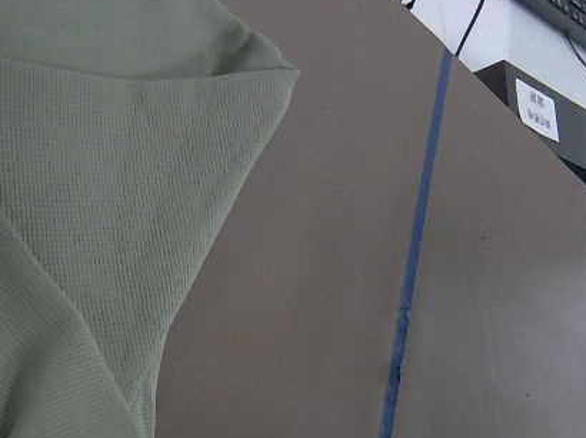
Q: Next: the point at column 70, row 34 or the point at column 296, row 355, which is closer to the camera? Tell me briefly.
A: Looks like the point at column 70, row 34.
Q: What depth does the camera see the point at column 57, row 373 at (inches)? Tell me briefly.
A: I'd estimate 9.9 inches.
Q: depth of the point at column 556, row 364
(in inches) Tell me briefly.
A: I'd say 21.8 inches.
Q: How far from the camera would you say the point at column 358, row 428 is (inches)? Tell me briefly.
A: Maybe 15.0 inches.
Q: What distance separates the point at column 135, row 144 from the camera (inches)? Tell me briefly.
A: Close to 12.5 inches.
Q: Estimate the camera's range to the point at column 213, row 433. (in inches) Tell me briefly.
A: Its depth is about 12.4 inches.
